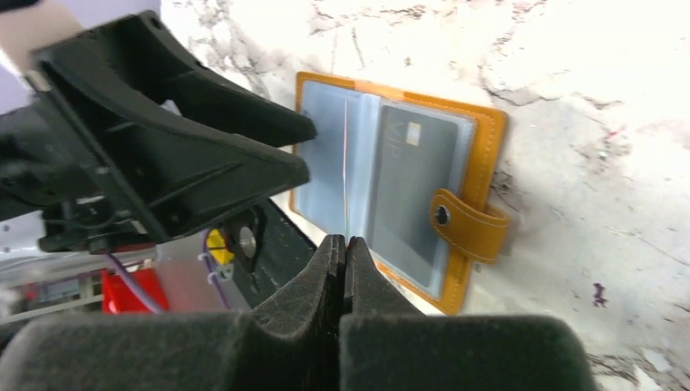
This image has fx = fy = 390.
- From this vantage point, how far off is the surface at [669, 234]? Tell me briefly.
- Roughly 12.4 cm from the viewpoint.
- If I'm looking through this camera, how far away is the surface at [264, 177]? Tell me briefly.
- Maybe 20.7 cm.
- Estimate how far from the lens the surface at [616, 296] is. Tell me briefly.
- The camera is 13.9 cm from the surface at [616, 296].
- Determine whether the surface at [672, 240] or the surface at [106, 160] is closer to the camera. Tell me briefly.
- It's the surface at [672, 240].
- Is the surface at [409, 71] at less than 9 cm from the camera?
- No
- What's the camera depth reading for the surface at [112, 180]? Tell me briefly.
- It's about 19.1 cm away.
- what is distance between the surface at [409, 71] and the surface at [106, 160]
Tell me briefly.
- Somewhere around 15.2 cm.
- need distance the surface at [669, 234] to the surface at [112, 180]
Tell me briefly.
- Roughly 22.9 cm in a straight line.
